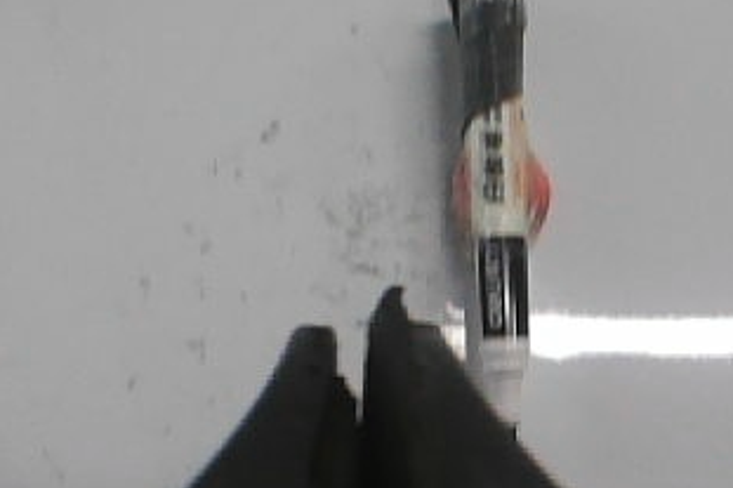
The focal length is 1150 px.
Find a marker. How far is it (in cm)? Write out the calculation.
Location: (498, 173)
Endpoints: (453, 192), (549, 189)
Apparent size = √((549 - 453)² + (192 - 189)²) = 96 px
True size ≈ 2.9 cm
Depth = focal length · true size / apparent size = 1150 · 2.9 / 96 = 34.7 cm
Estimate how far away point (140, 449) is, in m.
0.335
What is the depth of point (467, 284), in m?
0.346
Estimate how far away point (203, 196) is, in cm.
35.2
